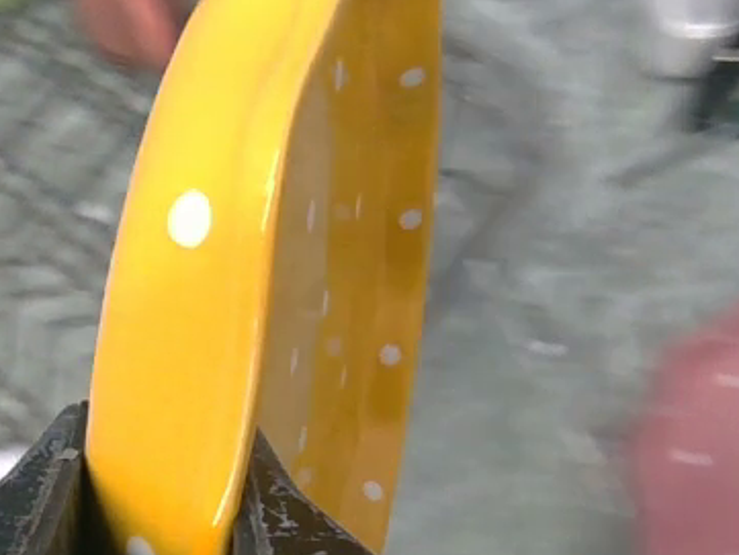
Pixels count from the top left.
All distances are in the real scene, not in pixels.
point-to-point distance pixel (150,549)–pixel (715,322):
43.7 centimetres
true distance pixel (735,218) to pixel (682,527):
16.5 centimetres
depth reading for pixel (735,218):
49.8 centimetres
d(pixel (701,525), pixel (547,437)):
7.7 centimetres
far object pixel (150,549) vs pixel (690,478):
pixel (690,478)
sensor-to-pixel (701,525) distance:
43.3 centimetres
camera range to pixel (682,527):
43.3 centimetres
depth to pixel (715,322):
47.7 centimetres
